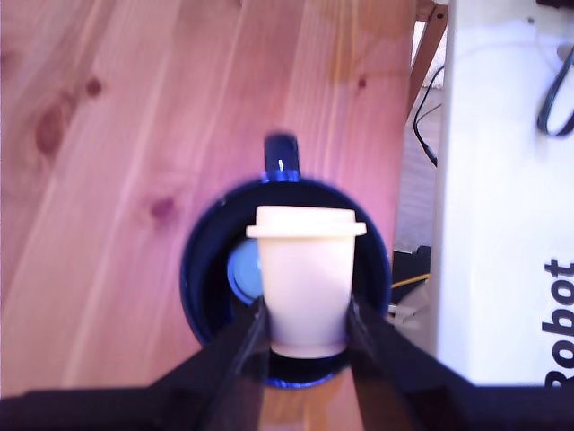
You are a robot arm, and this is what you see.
Please report the distance between the lens and the cream-yellow capsule at (309, 287). Answer in a sentence. -> By my estimate, the cream-yellow capsule at (309, 287) is 115 millimetres from the camera.
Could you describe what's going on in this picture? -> A dark gripper is holding a small cream-coloured capsule above a dark blue mug, which has a round light-blue object inside. The mug rests on a wooden surface with visible knots. To the right is a white surface with dark lettering, and some cables can be seen beyond the wood.
Is the spot at (11, 284) at less than 300 millimetres from the camera? Yes or no? -> Yes
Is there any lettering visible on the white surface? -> Yes, it reads "Robot".
